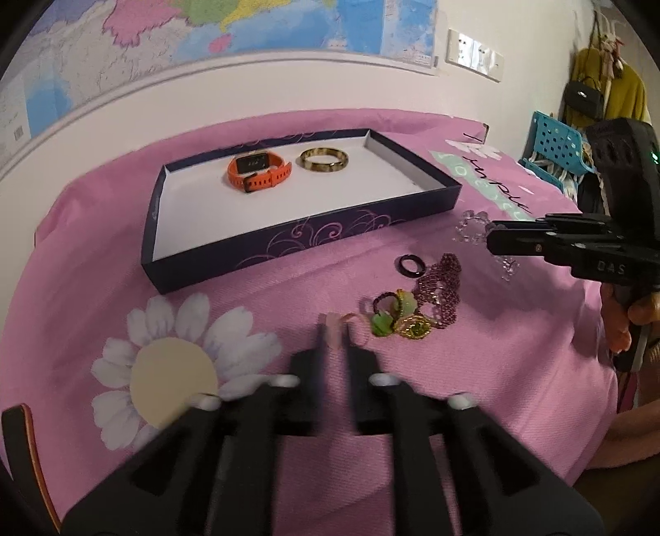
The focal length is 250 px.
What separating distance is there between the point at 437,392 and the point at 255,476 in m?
0.116

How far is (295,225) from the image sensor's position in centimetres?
17.4

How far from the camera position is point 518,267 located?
199 mm

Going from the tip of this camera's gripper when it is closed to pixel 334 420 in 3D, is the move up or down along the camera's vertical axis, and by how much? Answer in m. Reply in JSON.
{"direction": "down", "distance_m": 0.044}

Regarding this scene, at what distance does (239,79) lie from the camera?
11.31 inches

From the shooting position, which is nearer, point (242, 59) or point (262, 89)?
point (242, 59)

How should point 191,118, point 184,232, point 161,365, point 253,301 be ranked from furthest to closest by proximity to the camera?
point 191,118 > point 184,232 > point 253,301 > point 161,365

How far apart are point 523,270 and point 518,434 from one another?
6.22 inches

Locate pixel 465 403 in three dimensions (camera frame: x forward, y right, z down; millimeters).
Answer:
(63, 42, 43)

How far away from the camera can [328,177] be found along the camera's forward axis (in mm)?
282

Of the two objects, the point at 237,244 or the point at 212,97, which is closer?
the point at 237,244

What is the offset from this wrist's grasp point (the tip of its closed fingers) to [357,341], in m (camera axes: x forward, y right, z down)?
(0.016, 0.015, 0.010)

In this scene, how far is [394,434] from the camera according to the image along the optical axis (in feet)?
0.195

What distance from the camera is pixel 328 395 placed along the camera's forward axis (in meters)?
0.123

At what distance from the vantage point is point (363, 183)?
27.7cm

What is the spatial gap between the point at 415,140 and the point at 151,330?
448 mm

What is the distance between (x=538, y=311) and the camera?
163mm

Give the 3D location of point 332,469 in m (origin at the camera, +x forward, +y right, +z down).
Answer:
(0.094, 0.000, 0.099)

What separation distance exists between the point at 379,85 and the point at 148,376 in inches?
20.90

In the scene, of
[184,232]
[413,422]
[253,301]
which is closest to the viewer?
[413,422]

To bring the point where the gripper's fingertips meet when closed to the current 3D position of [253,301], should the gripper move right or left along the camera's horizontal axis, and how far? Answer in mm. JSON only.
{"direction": "left", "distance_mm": 51}

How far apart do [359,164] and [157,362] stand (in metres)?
0.306

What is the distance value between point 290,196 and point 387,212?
10.0cm

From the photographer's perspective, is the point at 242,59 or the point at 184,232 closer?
the point at 184,232

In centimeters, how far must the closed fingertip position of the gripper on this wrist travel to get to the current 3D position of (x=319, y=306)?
3.4

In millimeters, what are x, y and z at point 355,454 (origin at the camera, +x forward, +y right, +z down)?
(100, 12, 94)

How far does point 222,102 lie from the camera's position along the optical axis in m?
0.302
